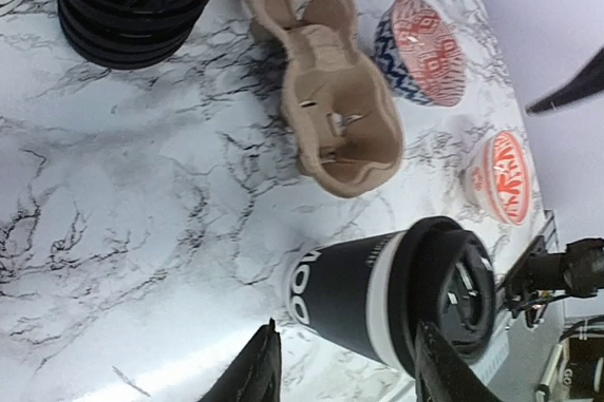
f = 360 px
Query: From the jaws, how far left or right is the red-and-white patterned bowl at pixel column 505, row 159?
A) 8.2 inches to the right B) 8.2 inches to the left
Result: A
Query: What is the current distance between the fingertips and the cup at pixel column 362, row 293?
A) 4.5 inches B) 2.8 inches C) 1.8 inches D) 1.1 inches
Result: B
Query: In gripper-forward terms, how far away is the red-and-white patterned bowl at pixel column 505, row 159 from the tips?
A) 13.1 inches B) 6.9 inches
Result: A
